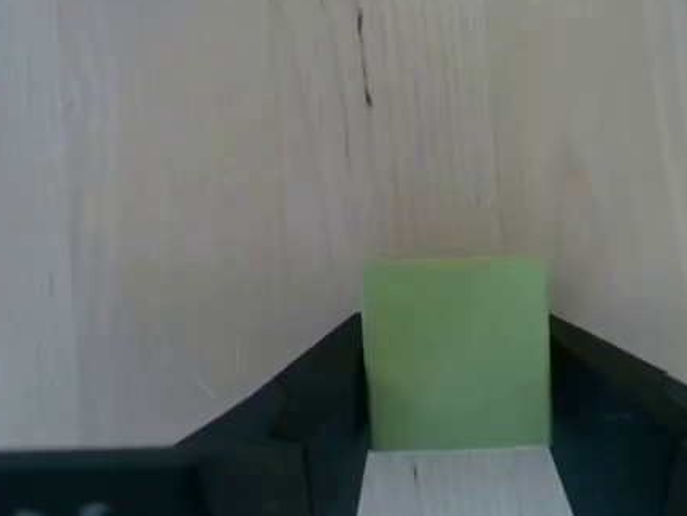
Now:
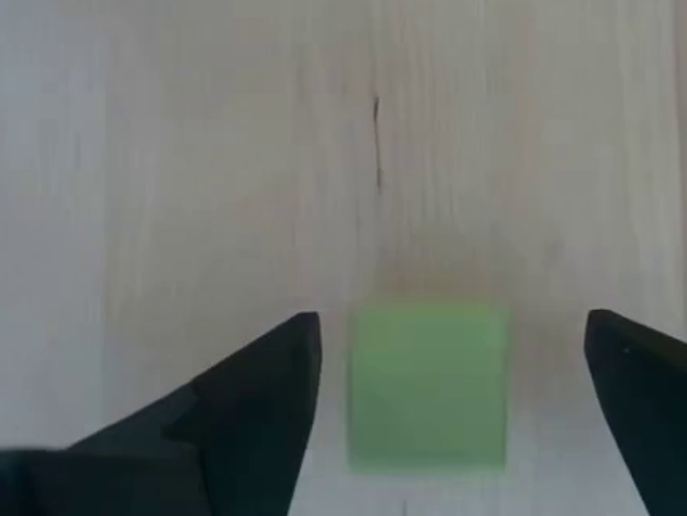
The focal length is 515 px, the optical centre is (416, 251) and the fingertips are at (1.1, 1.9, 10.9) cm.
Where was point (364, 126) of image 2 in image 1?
[347, 39]
